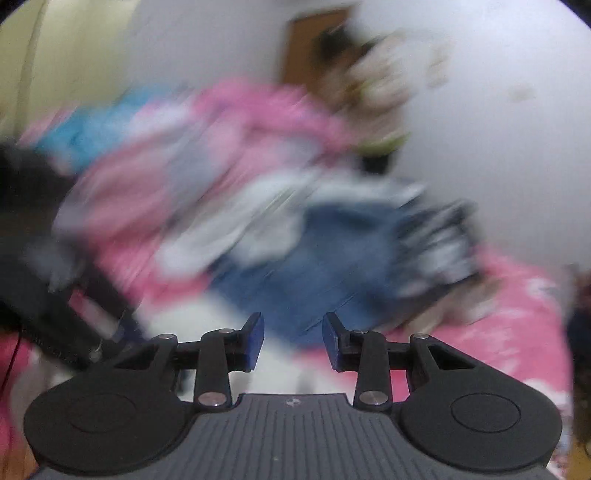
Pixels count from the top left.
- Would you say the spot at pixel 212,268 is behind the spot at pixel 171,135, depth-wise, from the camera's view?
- Nope.
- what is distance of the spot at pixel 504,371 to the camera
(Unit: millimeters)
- Maybe 295 millimeters.
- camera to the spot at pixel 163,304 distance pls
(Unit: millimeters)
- 338 millimeters or so.
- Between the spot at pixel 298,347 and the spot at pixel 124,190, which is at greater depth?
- The spot at pixel 124,190 is further.
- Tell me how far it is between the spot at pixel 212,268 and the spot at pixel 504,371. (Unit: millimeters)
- Roughly 480 millimeters in a straight line.
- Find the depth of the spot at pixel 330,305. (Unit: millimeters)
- Looks like 355 millimeters.
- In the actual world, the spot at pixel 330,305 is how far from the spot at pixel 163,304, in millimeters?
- They're about 223 millimeters apart.
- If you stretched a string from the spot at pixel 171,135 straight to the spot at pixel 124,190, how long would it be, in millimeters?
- It comes to 154 millimeters.
